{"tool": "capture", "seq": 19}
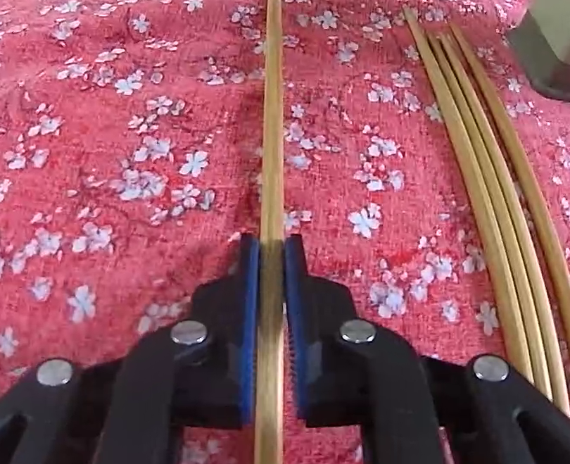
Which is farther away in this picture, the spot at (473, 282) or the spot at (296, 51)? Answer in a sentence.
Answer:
Comparing the spot at (473, 282) with the spot at (296, 51), the object at greater depth is the spot at (296, 51).
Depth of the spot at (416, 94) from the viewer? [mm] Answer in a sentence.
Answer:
The distance from the camera to the spot at (416, 94) is 177 mm.
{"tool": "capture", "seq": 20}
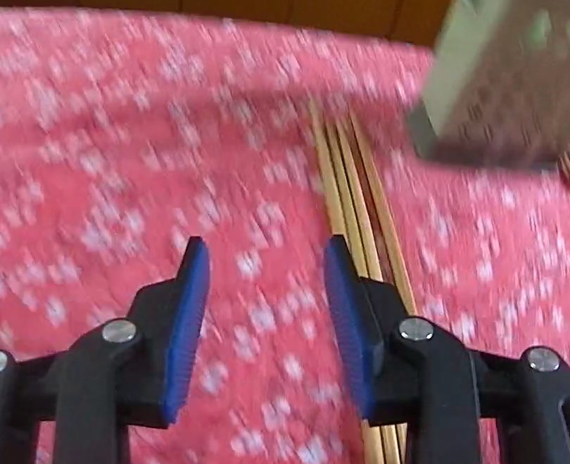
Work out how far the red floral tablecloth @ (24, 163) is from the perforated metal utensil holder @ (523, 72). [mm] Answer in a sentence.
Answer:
The real-world distance between the red floral tablecloth @ (24, 163) and the perforated metal utensil holder @ (523, 72) is approximately 293 mm.
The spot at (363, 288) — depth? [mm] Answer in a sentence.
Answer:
The z-distance from the camera to the spot at (363, 288) is 97 mm.
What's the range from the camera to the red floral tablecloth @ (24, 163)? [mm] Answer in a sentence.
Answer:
From the look of it, the red floral tablecloth @ (24, 163) is 213 mm from the camera.
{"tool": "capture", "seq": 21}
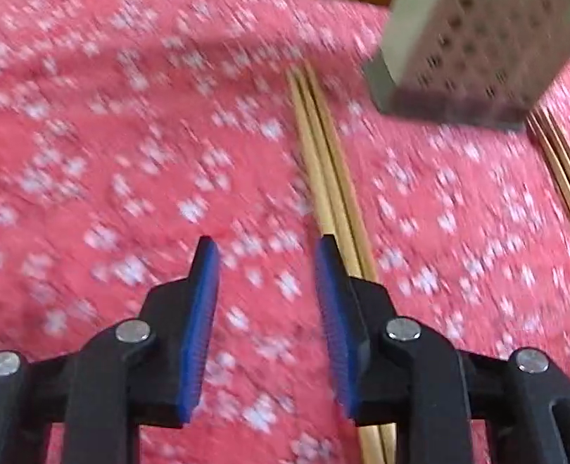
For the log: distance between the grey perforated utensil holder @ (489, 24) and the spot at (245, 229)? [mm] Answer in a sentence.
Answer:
The distance from the grey perforated utensil holder @ (489, 24) to the spot at (245, 229) is 174 mm.
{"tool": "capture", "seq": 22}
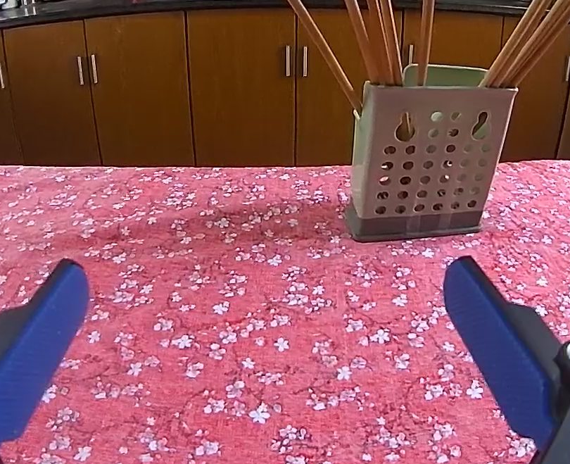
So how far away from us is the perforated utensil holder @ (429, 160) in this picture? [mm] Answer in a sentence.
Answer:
The camera sees the perforated utensil holder @ (429, 160) at a depth of 343 mm.
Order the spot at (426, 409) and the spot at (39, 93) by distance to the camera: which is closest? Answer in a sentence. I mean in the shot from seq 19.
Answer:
Of the two, the spot at (426, 409) and the spot at (39, 93), the one nearest the camera is the spot at (426, 409).
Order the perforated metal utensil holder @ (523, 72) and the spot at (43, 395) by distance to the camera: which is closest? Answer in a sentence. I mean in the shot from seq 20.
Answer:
Depth-wise, of the perforated metal utensil holder @ (523, 72) and the spot at (43, 395), the nearer is the spot at (43, 395).
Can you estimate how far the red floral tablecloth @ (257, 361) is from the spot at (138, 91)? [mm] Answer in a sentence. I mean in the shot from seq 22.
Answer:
The distance of the spot at (138, 91) from the red floral tablecloth @ (257, 361) is about 1390 mm.
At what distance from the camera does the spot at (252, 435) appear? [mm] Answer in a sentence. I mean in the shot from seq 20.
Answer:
The spot at (252, 435) sits 162 mm from the camera.
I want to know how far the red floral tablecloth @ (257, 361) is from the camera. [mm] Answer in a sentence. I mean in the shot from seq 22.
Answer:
The distance from the camera to the red floral tablecloth @ (257, 361) is 270 mm.
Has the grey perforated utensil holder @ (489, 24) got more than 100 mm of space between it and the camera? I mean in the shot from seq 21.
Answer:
yep
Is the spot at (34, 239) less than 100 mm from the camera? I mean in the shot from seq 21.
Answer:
nope
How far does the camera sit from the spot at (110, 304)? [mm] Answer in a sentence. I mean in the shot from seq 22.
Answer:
From where the picture was taken, the spot at (110, 304) is about 303 mm away.
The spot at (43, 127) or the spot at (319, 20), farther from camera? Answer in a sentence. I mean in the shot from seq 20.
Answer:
Depth comparison of the spot at (43, 127) and the spot at (319, 20): the farther is the spot at (319, 20).
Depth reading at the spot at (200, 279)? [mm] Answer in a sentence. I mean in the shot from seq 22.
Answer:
The estimated depth of the spot at (200, 279) from the camera is 335 mm.
